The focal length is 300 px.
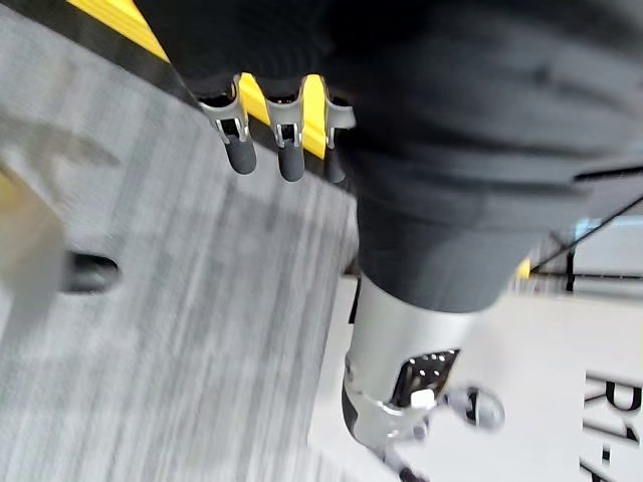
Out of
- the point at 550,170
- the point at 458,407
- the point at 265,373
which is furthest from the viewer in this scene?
the point at 265,373

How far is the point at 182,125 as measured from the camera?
584mm

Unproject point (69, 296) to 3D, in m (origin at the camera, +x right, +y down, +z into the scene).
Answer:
(-0.414, 0.078, 0.470)

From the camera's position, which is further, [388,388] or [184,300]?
[184,300]

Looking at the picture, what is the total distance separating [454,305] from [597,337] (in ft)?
1.65

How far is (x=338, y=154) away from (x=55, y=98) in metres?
0.61

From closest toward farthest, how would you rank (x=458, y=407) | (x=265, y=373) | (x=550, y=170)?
(x=550, y=170) < (x=458, y=407) < (x=265, y=373)

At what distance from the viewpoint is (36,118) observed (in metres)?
0.44

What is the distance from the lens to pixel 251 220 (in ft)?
2.23

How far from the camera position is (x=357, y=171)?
6.4 cm

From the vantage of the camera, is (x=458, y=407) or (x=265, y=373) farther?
(x=265, y=373)

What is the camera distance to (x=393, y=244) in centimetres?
6.7

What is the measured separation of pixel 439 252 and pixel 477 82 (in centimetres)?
3.1

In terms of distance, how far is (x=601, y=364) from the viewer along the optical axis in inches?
16.02

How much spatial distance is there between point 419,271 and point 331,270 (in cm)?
79.0

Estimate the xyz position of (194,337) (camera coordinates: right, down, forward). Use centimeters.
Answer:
(-27.9, 18.2, 60.7)

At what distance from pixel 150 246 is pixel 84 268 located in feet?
0.33

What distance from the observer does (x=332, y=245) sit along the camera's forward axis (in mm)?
859

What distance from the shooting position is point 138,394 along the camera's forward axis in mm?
545

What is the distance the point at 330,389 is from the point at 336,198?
523 mm

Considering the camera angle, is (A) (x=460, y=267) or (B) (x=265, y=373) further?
(B) (x=265, y=373)

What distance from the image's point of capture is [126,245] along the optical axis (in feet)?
1.71

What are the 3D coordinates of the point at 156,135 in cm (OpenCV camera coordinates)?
(-32.4, -20.7, 55.3)
